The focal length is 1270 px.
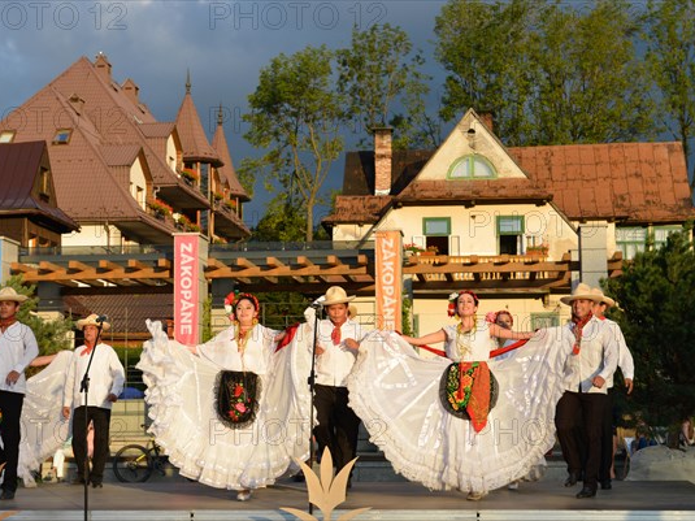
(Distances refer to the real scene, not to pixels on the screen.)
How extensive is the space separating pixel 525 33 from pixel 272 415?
4343 centimetres

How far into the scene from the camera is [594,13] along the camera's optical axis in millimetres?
51526

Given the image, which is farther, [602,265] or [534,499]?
[602,265]

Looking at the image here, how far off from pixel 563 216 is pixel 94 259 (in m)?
15.6

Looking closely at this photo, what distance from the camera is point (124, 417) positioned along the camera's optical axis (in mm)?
20704

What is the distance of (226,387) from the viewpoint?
11624 mm

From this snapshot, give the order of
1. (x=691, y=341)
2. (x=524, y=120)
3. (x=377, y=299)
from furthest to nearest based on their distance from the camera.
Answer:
(x=524, y=120) → (x=377, y=299) → (x=691, y=341)

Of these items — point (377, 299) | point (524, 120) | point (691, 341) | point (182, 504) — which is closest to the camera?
point (182, 504)

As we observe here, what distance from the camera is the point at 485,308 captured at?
39445 millimetres

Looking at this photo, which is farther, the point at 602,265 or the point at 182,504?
the point at 602,265

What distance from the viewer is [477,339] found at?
11.3 m

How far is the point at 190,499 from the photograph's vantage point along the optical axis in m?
11.4

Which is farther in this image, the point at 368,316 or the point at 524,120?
the point at 524,120

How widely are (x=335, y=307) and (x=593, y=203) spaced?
108 feet

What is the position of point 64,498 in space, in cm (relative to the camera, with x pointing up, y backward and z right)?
(-218, -1163, -260)

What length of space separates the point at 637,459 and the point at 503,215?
26707 millimetres

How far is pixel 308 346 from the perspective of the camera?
1160cm

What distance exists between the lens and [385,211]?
42231mm

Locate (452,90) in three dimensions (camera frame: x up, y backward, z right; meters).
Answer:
(7.04, -52.63, 4.35)

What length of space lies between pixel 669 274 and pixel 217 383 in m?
7.37

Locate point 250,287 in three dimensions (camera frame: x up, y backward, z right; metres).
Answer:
(-0.78, -36.45, -2.79)

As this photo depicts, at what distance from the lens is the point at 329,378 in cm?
1161

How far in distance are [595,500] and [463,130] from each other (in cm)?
3219
